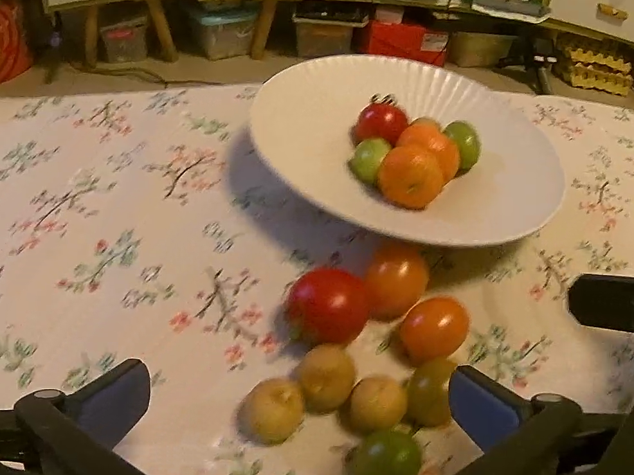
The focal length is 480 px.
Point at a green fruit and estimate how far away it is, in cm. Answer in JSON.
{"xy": [386, 459], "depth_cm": 17.3}
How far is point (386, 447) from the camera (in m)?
0.175
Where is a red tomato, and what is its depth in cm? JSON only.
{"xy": [326, 306], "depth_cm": 21.1}
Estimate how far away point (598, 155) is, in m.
0.361
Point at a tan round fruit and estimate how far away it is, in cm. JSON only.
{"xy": [326, 373], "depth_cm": 19.8}
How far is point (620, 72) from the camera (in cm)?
120.4
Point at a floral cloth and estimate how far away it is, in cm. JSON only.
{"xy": [65, 239], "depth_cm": 26.0}
